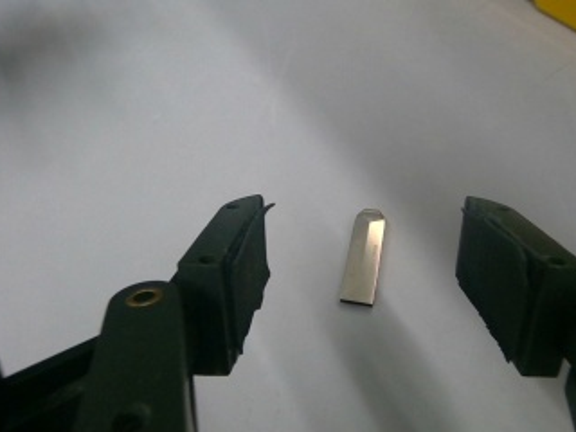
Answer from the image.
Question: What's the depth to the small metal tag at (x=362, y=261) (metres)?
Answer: Around 0.148 m.

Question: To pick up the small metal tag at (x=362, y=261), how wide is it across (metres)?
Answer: Probably around 0.012 m.

